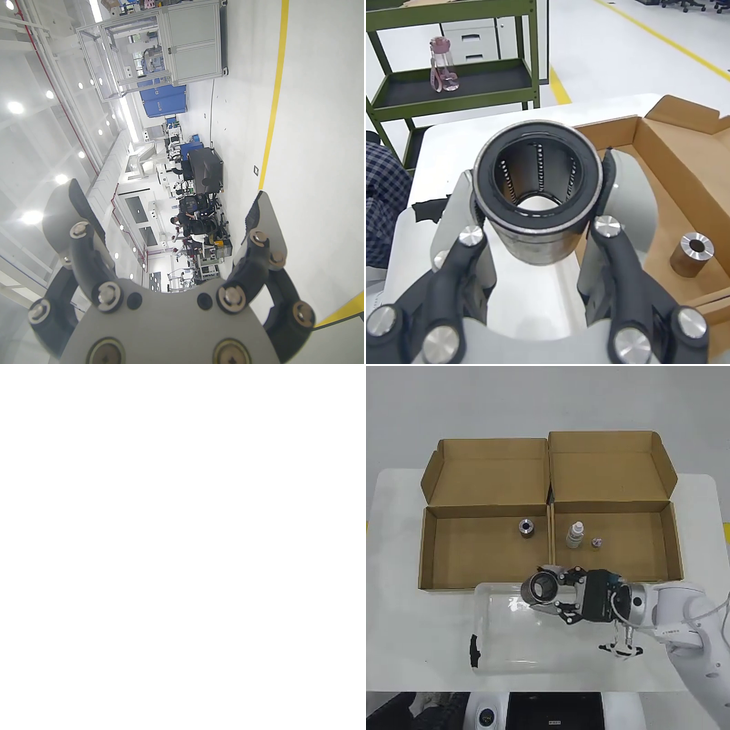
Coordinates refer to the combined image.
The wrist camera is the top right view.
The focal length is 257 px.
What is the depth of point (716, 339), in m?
0.276
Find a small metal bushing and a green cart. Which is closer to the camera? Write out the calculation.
Small metal bushing: pixel (691, 254), depth ≈ 29.9 cm
Green cart: pixel (460, 101), depth ≈ 96.8 cm
Comparison: 29.9 < 96.8
Closer: small metal bushing
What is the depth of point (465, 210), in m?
0.102
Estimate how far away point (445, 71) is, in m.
1.078
